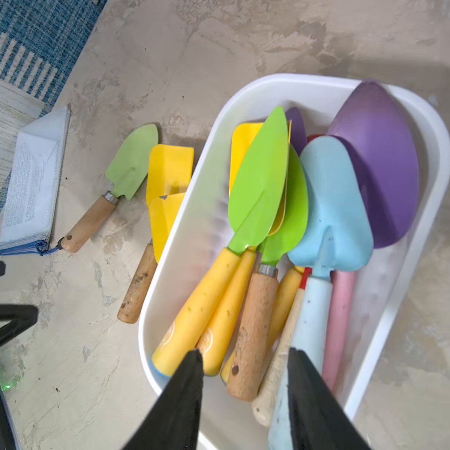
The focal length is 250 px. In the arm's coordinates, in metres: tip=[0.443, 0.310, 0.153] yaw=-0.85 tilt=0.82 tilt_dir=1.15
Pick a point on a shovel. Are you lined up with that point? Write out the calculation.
Shovel: at (336, 244)
Where the gripper would land if lowered vertically: (295, 336)
Gap right in the image ≈ 0.030 m
Gap up in the image ≈ 0.057 m
Image right, in the arm's axes = (cos(yaw), sin(yaw)) = (cos(-0.85), sin(-0.85)) = (0.660, -0.751)
Image up, in the arm's axes = (-sin(yaw), cos(yaw)) = (0.751, 0.660)
Move = gap right × image right + gap up × image up = 0.030 × (0.660, -0.751) + 0.057 × (0.751, 0.660) = (0.063, 0.015) m
Goal = tip + move = (0.443, 0.310) + (0.063, 0.015) = (0.506, 0.325) m
Distance to move = √(0.063² + 0.015²) = 0.065 m
Lined up (within 0.02 m)? 0.065 ≥ 0.02, so no
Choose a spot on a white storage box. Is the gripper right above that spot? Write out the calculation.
White storage box: at (201, 235)
Where the gripper would land if lowered vertically: (295, 336)
Gap right in the image ≈ -0.083 m
Gap up in the image ≈ 0.073 m
Image right, in the arm's axes = (cos(yaw), sin(yaw)) = (cos(-0.85), sin(-0.85)) = (0.660, -0.751)
Image up, in the arm's axes = (-sin(yaw), cos(yaw)) = (0.751, 0.660)
Move = gap right × image right + gap up × image up = -0.083 × (0.660, -0.751) + 0.073 × (0.751, 0.660) = (0.000, 0.111) m
Goal = tip + move = (0.443, 0.310) + (0.000, 0.111) = (0.443, 0.421) m
Distance to move = √(0.000² + 0.111²) = 0.111 m
Lined up (within 0.02 m)? 0.111 ≥ 0.02, so no
